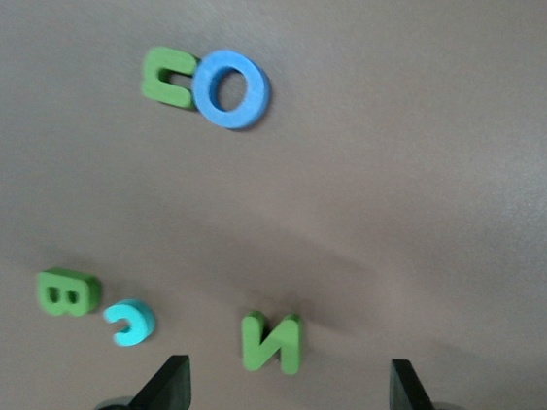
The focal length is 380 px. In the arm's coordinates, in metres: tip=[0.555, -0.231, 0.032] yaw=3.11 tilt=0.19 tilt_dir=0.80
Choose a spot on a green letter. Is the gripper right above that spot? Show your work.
Green letter: at (163, 78)
Going straight down, the gripper lands at: (301, 345)
Offset right in the picture ≈ -0.060 m
Offset up in the picture ≈ 0.131 m
Picture right, in the arm's axes = (cos(yaw), sin(yaw)) = (cos(3.11), sin(3.11)) = (-1.000, 0.032)
Picture up, in the arm's axes = (-sin(yaw), cos(yaw)) = (-0.032, -1.000)
Move = offset right × picture right + offset up × picture up = -0.060 × (-1.000, 0.032) + 0.131 × (-0.032, -1.000) = (0.056, -0.133) m
Target = tip + move = (0.555, -0.231) + (0.056, -0.133) = (0.611, -0.364) m
Distance to move = √(0.056² + (-0.133)²) = 0.144 m
Lined up (within 0.02 m)? 0.144 ≥ 0.02, so no
